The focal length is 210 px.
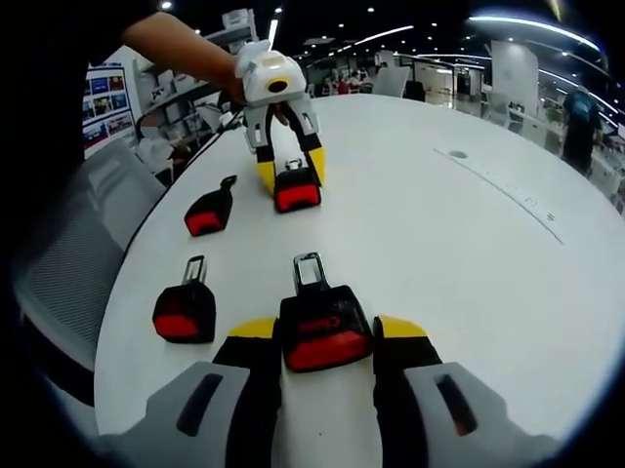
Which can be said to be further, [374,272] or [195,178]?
[195,178]

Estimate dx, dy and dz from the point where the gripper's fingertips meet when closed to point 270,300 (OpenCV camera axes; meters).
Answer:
(-0.043, -0.004, 0.034)

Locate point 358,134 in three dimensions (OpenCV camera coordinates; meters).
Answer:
(0.104, -0.247, 0.482)

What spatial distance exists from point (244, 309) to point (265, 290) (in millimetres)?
25

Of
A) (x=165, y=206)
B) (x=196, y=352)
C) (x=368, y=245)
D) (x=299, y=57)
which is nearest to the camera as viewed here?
(x=196, y=352)

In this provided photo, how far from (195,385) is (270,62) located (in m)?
0.271

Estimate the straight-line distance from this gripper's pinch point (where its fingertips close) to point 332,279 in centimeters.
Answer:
4.9

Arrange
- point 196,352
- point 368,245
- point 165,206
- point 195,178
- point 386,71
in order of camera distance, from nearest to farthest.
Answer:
1. point 196,352
2. point 368,245
3. point 165,206
4. point 195,178
5. point 386,71

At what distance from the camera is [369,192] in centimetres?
26.3

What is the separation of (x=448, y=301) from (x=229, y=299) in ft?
0.600

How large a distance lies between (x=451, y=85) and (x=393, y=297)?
6.294m

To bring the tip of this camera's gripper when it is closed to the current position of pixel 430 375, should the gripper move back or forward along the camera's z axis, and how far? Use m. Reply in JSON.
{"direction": "back", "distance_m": 0.074}

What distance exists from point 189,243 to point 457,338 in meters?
0.302

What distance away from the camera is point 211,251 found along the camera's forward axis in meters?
0.217

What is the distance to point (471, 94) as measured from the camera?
3.296m

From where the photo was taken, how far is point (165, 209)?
334 millimetres

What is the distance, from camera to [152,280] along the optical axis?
0.189 m

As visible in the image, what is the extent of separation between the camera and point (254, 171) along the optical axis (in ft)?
1.260

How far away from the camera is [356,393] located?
9.7cm

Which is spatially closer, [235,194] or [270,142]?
[270,142]

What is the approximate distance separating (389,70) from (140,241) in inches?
72.39

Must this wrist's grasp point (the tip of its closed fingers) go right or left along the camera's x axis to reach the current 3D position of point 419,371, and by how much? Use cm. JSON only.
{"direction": "right", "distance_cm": 3.3}

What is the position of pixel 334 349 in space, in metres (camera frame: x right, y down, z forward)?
(0.009, 0.063, 0.096)

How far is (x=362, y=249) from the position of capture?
19.0 centimetres

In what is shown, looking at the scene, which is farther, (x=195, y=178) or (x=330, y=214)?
(x=195, y=178)

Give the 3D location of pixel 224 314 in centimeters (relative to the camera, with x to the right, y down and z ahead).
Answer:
(-8.0, 7.1, 15.2)

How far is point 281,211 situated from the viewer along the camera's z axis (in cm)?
24.5
